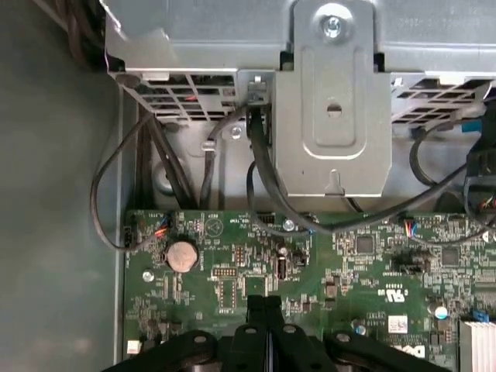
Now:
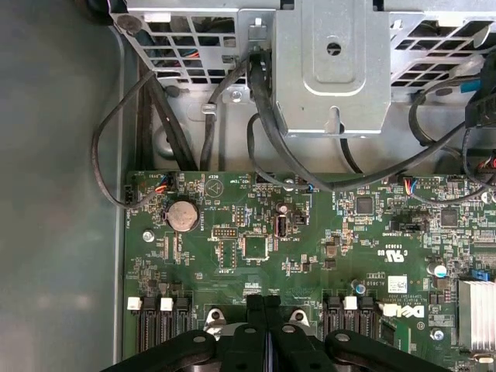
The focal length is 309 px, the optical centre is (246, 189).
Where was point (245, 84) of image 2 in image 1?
[245, 121]
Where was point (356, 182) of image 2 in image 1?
[357, 223]
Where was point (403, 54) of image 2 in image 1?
[404, 101]
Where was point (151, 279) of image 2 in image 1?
[151, 319]
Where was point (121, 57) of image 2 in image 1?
[120, 96]
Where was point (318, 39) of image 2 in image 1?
[318, 101]
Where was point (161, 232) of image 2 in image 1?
[161, 271]
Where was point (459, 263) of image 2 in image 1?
[460, 302]
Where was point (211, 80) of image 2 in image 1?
[211, 118]
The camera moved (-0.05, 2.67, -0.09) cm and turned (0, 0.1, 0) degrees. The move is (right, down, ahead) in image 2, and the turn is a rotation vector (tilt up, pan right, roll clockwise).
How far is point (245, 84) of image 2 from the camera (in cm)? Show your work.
Match in image 1: (245, 121)
Lens distortion: small
Corrected for the turn = (245, 121) rotated by (0, -0.1, 0) degrees = (244, 121)
Parallax in y = 121 - 84 = 37 px
Pixels from centre = 121 - 189 = -68 px
Depth = (focal length * move down - pixels from centre * move ahead) / parallax = (309 * 2.67 - (-68) * (-0.09)) / 37 = (825.03 - 6.12) / 37 = 818.91 / 37 = 22.1 cm
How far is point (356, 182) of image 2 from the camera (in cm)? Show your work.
Match in image 1: (357, 223)
Lens distortion: small
Corrected for the turn = (357, 223) rotated by (0, -0.1, 0) degrees = (356, 223)
Parallax in y = 223 - 182 = 41 px
Pixels from centre = 223 - 189 = 34 px
Depth = (focal length * move down - pixels from centre * move ahead) / parallax = (309 * 2.67 - 34 * (-0.09)) / 41 = (825.03 - (-3.06)) / 41 = 828.09 / 41 = 20.2 cm
